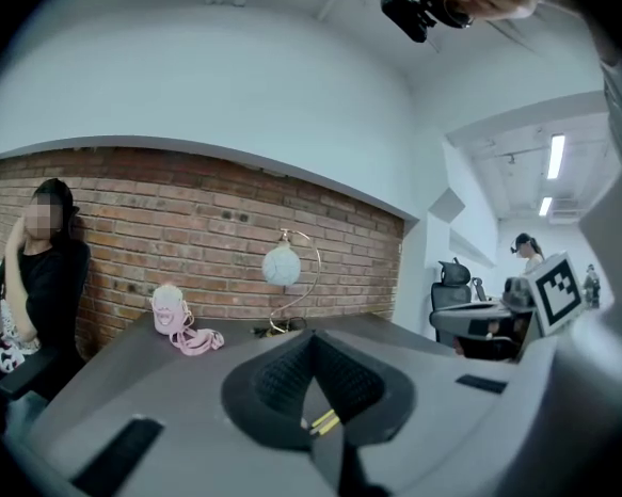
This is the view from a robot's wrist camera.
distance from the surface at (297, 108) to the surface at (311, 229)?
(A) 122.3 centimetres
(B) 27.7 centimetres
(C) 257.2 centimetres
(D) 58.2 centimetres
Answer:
(D) 58.2 centimetres
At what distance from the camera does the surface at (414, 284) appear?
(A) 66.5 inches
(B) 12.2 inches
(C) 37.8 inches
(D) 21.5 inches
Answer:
(C) 37.8 inches
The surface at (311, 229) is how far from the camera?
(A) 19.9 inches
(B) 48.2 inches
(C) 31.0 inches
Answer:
(C) 31.0 inches
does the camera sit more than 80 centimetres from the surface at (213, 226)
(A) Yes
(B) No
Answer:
(B) No
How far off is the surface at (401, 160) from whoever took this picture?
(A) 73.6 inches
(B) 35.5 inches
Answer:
(B) 35.5 inches
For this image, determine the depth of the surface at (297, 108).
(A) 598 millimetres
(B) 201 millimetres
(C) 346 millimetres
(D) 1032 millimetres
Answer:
(A) 598 millimetres
